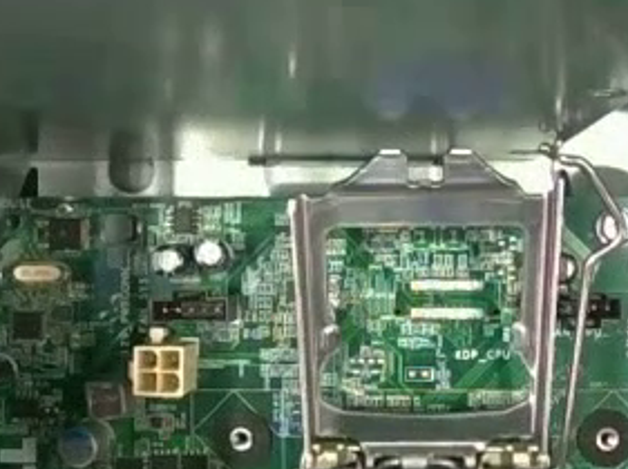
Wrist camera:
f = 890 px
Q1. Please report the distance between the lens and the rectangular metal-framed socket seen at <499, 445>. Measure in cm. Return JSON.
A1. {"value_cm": 17.8}

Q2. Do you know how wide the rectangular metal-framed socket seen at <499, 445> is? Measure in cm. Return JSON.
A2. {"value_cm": 4.8}

